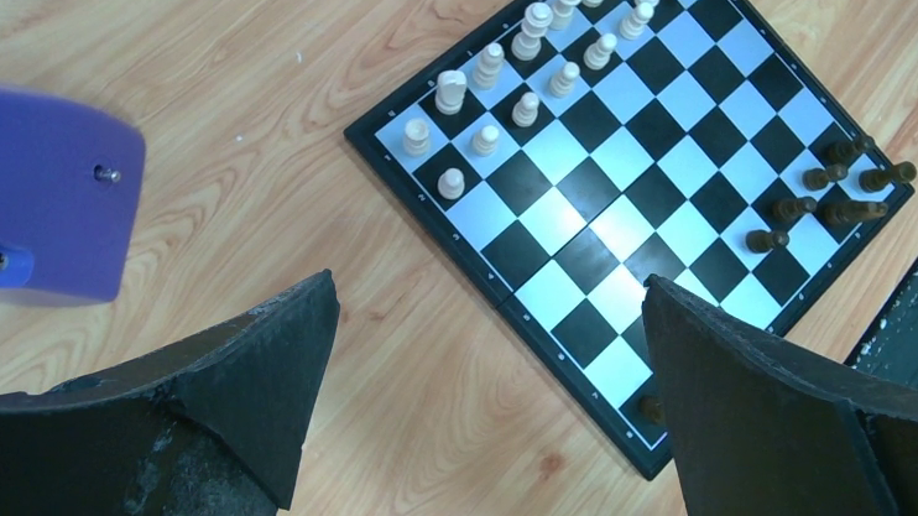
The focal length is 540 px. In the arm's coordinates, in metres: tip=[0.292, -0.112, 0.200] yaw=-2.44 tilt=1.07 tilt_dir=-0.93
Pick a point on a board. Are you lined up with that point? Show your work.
Board: pixel (617, 194)
Spot straight below the gripper: (457, 304)
Offset right in the picture ~ 0.101 m
Offset up in the picture ~ 0.070 m
Picture right, in the arm's axes = (cos(yaw), sin(yaw)) = (cos(-2.44), sin(-2.44)) = (-0.764, -0.645)
Picture up, in the arm's axes = (-sin(yaw), cos(yaw)) = (0.645, -0.764)
Move = offset right * picture right + offset up * picture up = 0.101 * (-0.764, -0.645) + 0.070 * (0.645, -0.764) = (-0.032, -0.119) m
Goal = tip + move = (0.292, -0.112) + (-0.032, -0.119) = (0.260, -0.231) m
Length of the move = sqrt((-0.032)**2 + (-0.119)**2) = 0.123 m
Lined up (within 0.02 m)? 0.123 >= 0.02, so no
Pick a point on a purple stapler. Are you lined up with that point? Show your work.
Purple stapler: pixel (53, 157)
Spot straight below the gripper: (457, 304)
Offset right in the picture ~ -0.197 m
Offset up in the picture ~ 0.064 m
Picture right, in the arm's axes = (cos(yaw), sin(yaw)) = (cos(-2.44), sin(-2.44)) = (-0.764, -0.645)
Picture up, in the arm's axes = (-sin(yaw), cos(yaw)) = (0.645, -0.764)
Move = offset right * picture right + offset up * picture up = -0.197 * (-0.764, -0.645) + 0.064 * (0.645, -0.764) = (0.192, 0.078) m
Goal = tip + move = (0.292, -0.112) + (0.192, 0.078) = (0.484, -0.034) m
Length of the move = sqrt(0.192**2 + 0.078**2) = 0.207 m
Lined up (within 0.02 m)? 0.207 >= 0.02, so no
